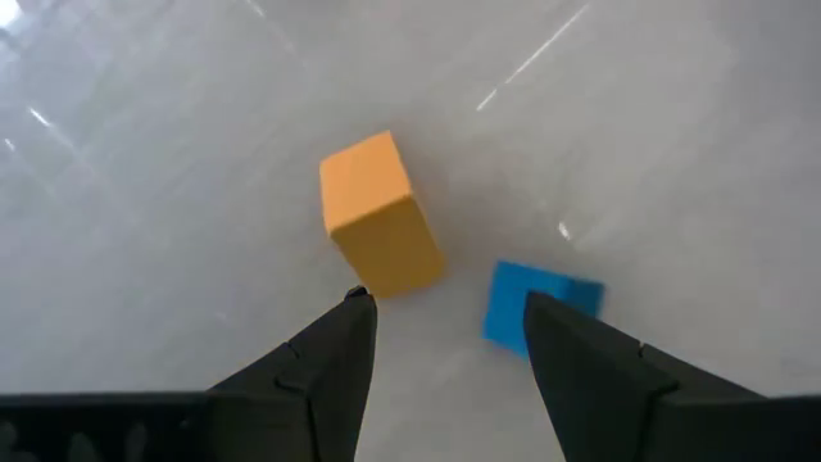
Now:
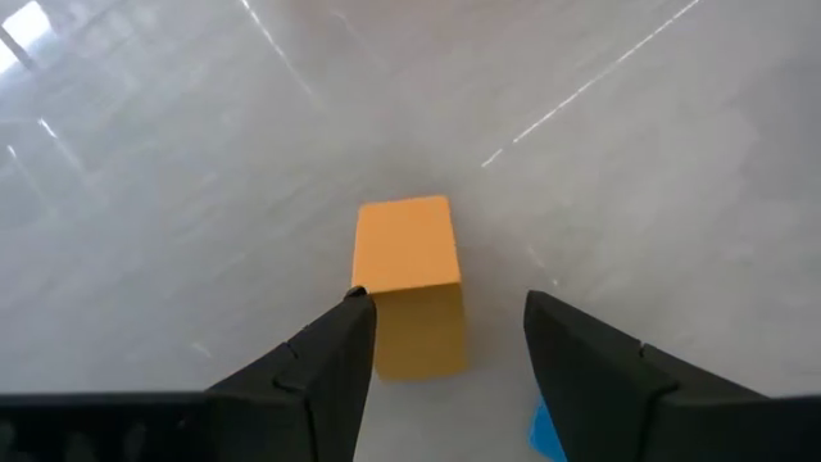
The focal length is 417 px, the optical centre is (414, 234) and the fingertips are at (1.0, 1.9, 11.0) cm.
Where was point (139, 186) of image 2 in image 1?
[126, 155]
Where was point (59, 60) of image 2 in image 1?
[38, 39]
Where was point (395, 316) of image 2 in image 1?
[362, 235]
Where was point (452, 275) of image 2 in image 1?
[403, 189]
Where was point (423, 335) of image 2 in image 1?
[391, 249]
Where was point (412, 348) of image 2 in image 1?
[383, 262]
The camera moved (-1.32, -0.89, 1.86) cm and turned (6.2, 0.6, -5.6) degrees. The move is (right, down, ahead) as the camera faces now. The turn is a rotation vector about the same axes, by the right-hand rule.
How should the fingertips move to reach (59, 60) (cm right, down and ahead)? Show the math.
Same point in image 1: (38, 39)
Lens distortion: small
Corrected for the turn = (38, 39) rotated by (-6.2, -0.6, 5.6) degrees = (66, 56)
Disparity in x = 66 − 59 = 7 px, too small to triangulate
Depth ≈ 15.3 cm
Right of the camera ≈ -13.2 cm
Down from the camera ≈ -6.5 cm
Offset = (right, down, depth) − fingertips = (-13.2, -6.5, 15.3) − (1.0, 1.9, 11.0) = (-14.2, -8.4, 4.3) cm
Is that point where the fingertips would close? no
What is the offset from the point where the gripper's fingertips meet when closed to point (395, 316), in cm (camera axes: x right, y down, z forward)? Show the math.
Same point in image 1: (362, 235)
Lens distortion: small
Corrected for the turn = (362, 235) rotated by (-6.2, -0.6, 5.6) degrees = (355, 275)
Disparity in y = 275 − 316 = -41 px
Pixels from centre = 275 − 234 = 41 px
Depth = (focal length × move down − pixels from centre × move ahead) ÷ disparity = (417 × (-0.89) − 41 × 1.86) ÷ (-41) = (-371.13 − 76.26) ÷ (-41) = -447.39 ÷ (-41) = 10.9 cm
Right of the camera = (x − centre x) × depth ÷ focal length = (395 − 414) × 10.9 ÷ 417 = -0.5 cm
Down from the camera = (y − centre y) × depth ÷ focal length = (316 − 234) × 10.9 ÷ 417 = 2.1 cm
Offset = (right, down, depth) − fingertips = (-0.5, 2.1, 10.9) − (1.0, 1.9, 11.0) = (-1.5, 0.2, -0.1) cm
Is that point where the fingertips would close? yes
